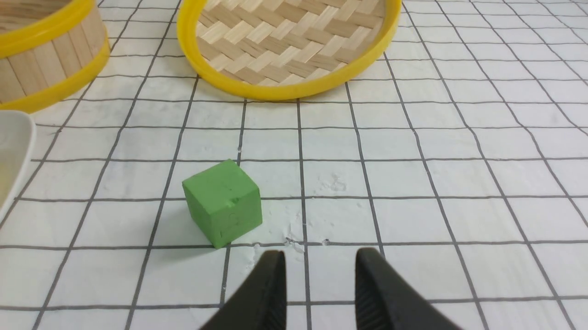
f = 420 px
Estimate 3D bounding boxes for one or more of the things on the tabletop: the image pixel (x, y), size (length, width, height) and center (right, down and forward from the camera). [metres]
- green cube: [222, 200]; [0.036, 0.033, 0.037]; [-0.044, 0.027, 0.260] m

